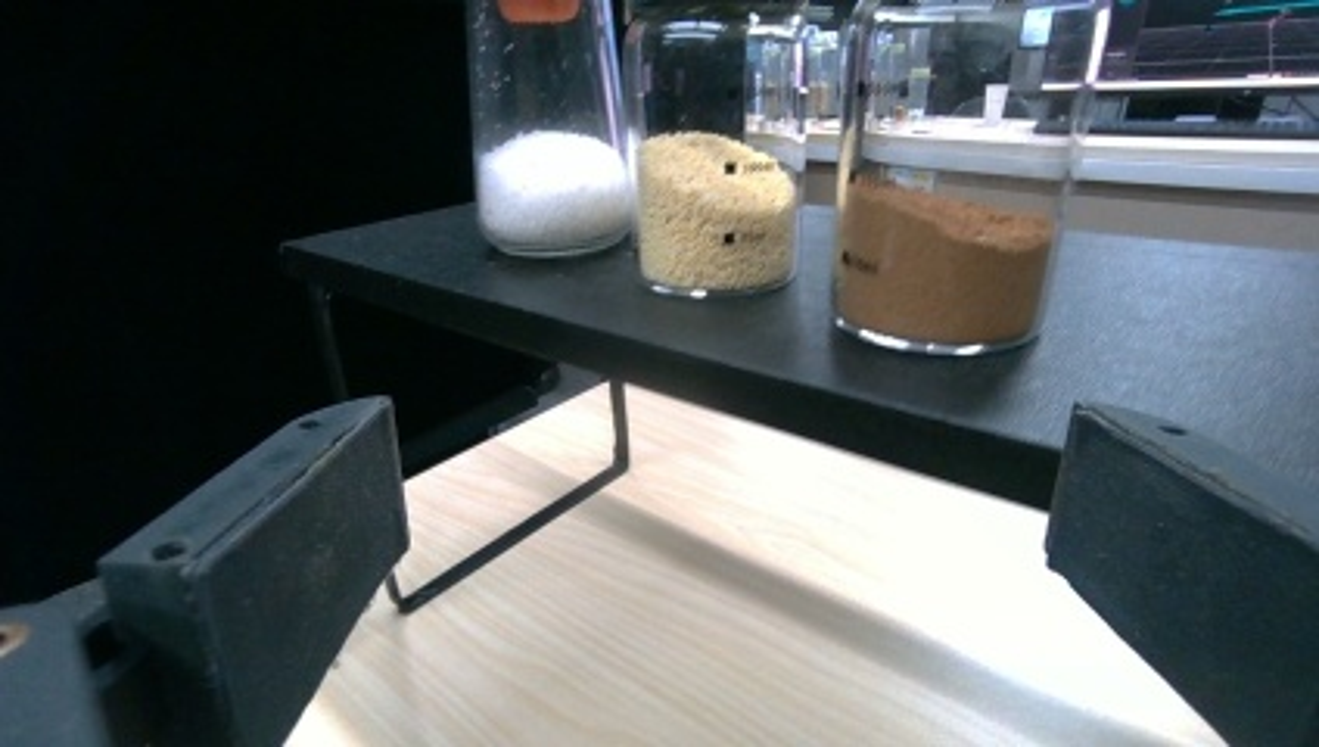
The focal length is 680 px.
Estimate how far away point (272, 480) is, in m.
0.069
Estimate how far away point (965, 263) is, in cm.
16.2
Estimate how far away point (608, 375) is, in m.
0.204
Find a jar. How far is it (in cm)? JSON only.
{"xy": [710, 54], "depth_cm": 19.4}
